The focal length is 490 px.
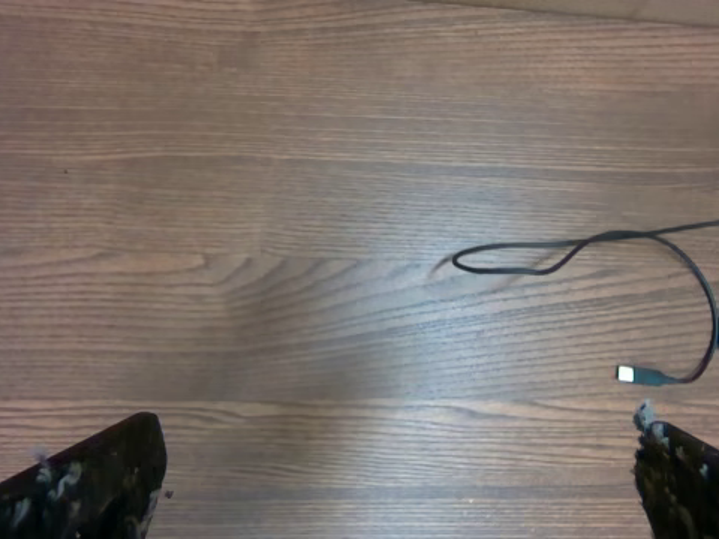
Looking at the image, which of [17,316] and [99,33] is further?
[99,33]

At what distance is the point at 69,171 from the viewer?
44.1 cm

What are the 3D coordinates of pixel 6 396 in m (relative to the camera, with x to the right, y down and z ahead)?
(-0.282, 0.102, 0.417)

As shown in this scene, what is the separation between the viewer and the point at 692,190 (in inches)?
17.43

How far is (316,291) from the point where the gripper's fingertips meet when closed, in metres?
0.338

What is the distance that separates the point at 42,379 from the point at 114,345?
6.1 cm

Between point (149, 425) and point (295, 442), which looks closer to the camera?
point (149, 425)

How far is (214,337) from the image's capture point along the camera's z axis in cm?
42.4

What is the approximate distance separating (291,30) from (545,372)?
0.391 meters

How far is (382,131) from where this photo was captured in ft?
1.471

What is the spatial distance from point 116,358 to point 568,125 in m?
0.455

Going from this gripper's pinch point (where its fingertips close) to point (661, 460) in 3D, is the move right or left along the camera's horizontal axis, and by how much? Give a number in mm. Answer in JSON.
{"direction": "right", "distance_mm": 46}

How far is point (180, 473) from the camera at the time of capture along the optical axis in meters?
0.410

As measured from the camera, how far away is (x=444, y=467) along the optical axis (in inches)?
16.17

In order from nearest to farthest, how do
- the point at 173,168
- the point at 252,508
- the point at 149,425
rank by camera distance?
the point at 149,425 < the point at 252,508 < the point at 173,168

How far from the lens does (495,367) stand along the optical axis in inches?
16.59

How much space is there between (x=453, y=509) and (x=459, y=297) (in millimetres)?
182

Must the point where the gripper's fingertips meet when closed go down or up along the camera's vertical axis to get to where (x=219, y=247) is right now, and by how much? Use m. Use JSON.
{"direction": "up", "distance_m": 0.053}

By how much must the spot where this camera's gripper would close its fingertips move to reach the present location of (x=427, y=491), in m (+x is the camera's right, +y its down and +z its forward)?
(0.050, 0.155, 0.314)

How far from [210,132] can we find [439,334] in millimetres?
271

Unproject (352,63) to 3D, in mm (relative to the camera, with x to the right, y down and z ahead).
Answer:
(-5, -192, 456)

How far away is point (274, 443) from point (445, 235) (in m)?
0.231

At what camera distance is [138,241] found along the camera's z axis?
43.3cm

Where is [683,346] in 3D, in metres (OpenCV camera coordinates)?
(0.302, 0.072, 0.424)

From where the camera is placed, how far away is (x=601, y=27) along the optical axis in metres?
0.463

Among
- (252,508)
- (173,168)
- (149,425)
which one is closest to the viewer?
(149,425)

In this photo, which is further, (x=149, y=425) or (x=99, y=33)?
(x=99, y=33)
